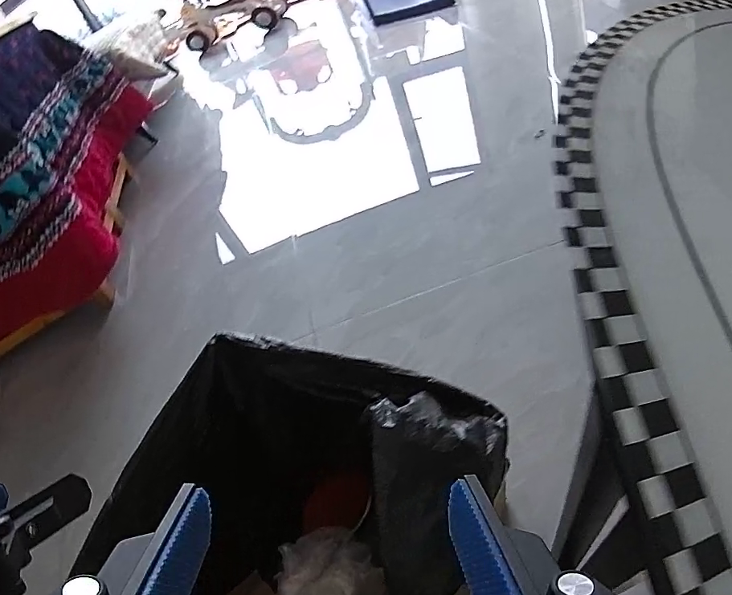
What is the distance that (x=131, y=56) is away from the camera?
4.439ft

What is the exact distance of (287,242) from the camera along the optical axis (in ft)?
3.118

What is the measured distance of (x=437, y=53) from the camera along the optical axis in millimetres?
1415

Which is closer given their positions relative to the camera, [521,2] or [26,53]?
[26,53]

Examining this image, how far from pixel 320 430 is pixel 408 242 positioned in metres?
0.438

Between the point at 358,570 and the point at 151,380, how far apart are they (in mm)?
536

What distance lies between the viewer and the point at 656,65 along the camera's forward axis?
27.8 cm

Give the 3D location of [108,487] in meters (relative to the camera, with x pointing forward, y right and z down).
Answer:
(0.679, -0.417, 0.299)

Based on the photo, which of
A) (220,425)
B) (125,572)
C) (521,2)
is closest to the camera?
(125,572)

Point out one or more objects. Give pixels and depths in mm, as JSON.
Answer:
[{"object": "ride-on toy", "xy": [226, 16], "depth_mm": 2335}]

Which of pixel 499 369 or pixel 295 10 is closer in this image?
pixel 499 369

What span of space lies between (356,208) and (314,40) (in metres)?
1.296

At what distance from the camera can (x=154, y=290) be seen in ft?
3.235

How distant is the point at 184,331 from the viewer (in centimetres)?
86.7

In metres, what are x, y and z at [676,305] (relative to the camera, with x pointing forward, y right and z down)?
(0.160, 0.117, -0.001)

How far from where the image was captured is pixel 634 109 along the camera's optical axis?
246mm

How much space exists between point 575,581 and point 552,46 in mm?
1554

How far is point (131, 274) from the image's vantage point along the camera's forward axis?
1.065 meters
